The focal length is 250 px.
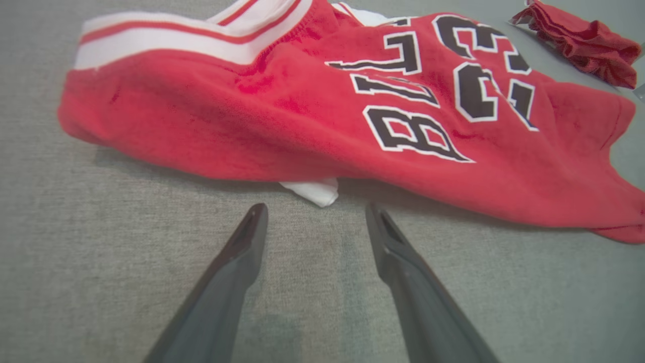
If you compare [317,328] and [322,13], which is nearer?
[317,328]

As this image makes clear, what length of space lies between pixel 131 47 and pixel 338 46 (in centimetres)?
11.0

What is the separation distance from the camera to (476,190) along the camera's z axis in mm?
135

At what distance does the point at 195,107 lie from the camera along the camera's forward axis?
0.310 ft

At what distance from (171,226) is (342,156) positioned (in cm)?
8.4

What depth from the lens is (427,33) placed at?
15.6 centimetres

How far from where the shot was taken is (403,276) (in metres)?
0.07

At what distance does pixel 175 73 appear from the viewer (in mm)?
88

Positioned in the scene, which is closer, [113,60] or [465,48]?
[113,60]

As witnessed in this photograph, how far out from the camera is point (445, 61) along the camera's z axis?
0.15 m

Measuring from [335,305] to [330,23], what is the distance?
0.18m

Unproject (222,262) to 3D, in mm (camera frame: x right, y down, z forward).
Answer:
(-29, 20, 73)

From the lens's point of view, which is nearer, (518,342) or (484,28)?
(518,342)

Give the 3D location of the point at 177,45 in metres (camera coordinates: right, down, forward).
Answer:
(-0.058, -0.059, 0.096)

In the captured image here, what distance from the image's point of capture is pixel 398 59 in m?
0.15

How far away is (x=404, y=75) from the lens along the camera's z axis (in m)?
0.15

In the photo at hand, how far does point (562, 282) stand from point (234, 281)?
215 mm

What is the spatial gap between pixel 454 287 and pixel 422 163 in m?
0.08

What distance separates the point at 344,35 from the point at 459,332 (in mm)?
166

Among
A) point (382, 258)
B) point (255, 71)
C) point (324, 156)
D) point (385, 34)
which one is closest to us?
point (382, 258)

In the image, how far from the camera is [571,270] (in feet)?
0.55

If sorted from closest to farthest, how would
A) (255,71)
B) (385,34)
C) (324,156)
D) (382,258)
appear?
(382,258)
(324,156)
(255,71)
(385,34)

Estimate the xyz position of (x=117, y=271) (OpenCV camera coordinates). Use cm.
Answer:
(-8.7, 3.3, 10.2)
